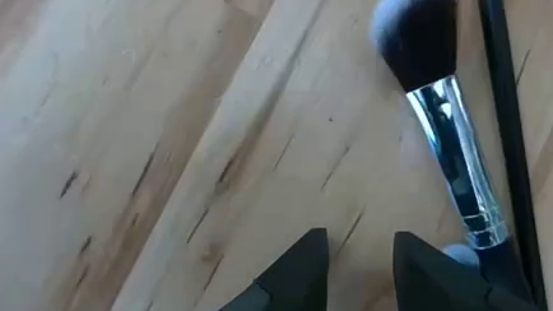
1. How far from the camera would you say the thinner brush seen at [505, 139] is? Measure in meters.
0.094
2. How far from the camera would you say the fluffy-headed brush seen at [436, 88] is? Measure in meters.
0.092
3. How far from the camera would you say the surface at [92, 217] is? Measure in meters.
0.086
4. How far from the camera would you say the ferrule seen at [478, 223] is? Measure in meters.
0.092
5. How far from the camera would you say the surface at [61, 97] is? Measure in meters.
0.086
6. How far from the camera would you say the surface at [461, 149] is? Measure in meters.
0.092
